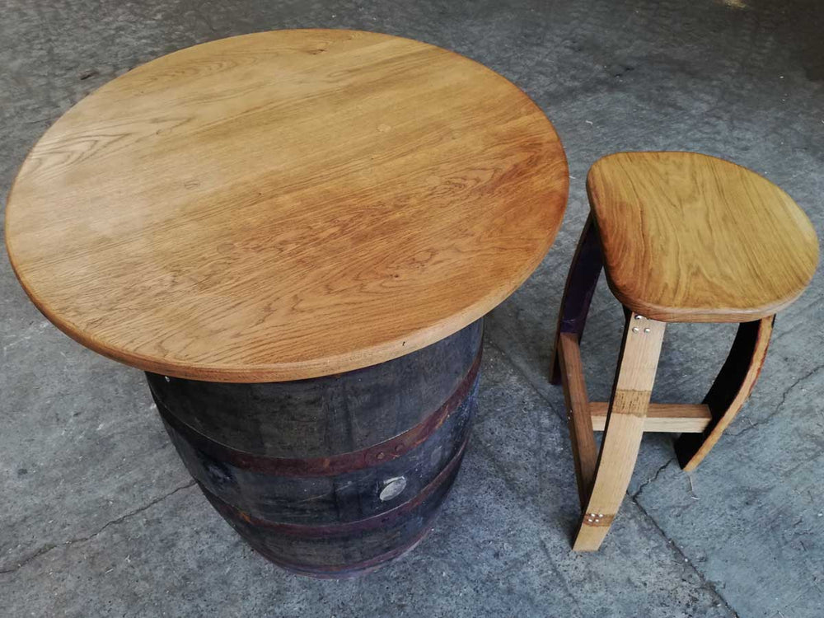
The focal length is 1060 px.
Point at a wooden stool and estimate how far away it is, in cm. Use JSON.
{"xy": [663, 281], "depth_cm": 194.8}
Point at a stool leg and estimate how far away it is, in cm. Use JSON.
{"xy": [622, 428], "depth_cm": 210.9}
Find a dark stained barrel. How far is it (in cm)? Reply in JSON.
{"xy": [331, 453], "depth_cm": 190.0}
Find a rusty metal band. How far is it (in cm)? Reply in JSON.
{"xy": [330, 461], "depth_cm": 191.1}
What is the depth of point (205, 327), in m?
1.67
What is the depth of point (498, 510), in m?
2.46
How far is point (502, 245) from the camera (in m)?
1.80
